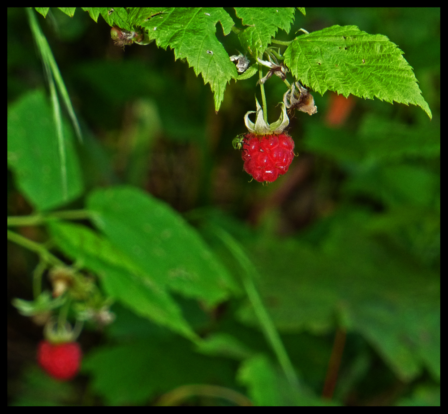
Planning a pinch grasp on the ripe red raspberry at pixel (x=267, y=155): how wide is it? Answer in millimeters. ~14 millimeters
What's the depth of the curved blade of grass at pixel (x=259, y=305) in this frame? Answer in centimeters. ~31 centimeters
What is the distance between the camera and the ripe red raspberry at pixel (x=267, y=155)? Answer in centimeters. ~20 centimeters
